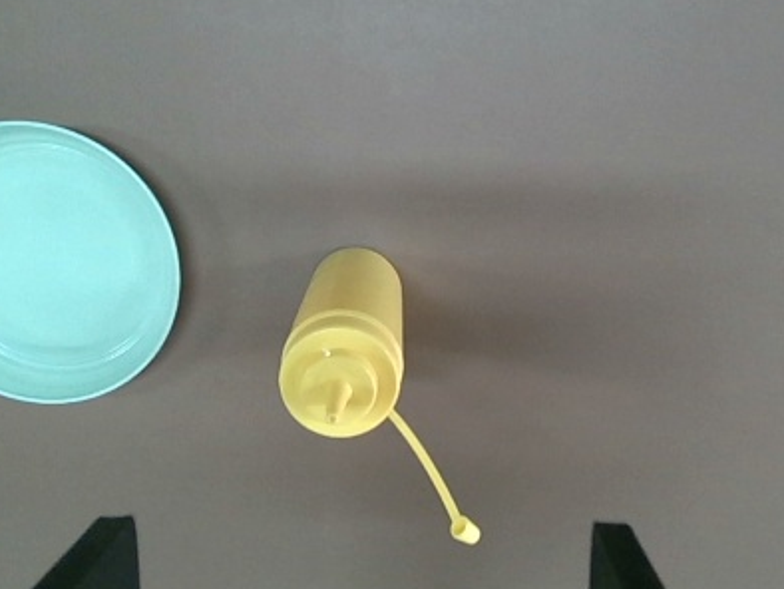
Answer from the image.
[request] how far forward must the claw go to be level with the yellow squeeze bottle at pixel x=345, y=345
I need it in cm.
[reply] 22.6
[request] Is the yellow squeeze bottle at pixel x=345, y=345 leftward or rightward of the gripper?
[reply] left
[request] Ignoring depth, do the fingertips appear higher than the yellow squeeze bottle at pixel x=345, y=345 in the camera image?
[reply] no
